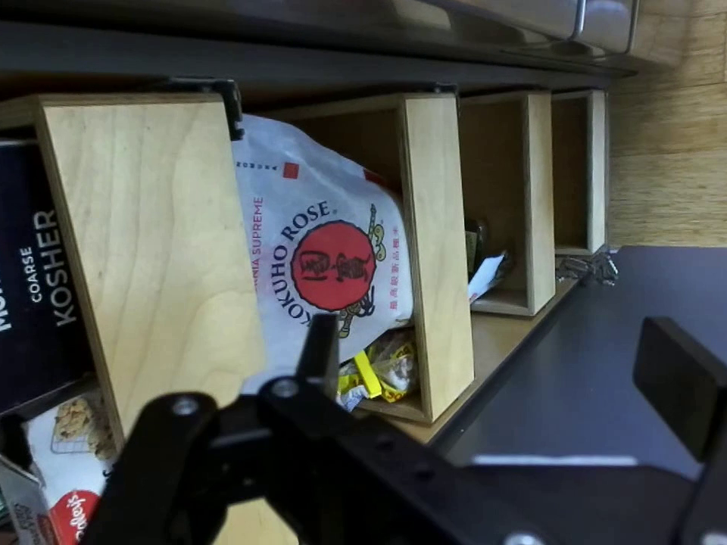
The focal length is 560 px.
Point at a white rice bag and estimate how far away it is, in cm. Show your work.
Position in the image: (317, 250)
Edge pixels: (309, 138), (346, 359)
Size in the image = √((346 - 309)² + (359 - 138)²) = 224 px
True size ≈ 20.1 cm
Distance = focal length × true size / size in the image = 560 × 20.1 / 224 = 50.2 cm
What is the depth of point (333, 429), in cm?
9.5
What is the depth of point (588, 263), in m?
1.006
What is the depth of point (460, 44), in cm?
45.1
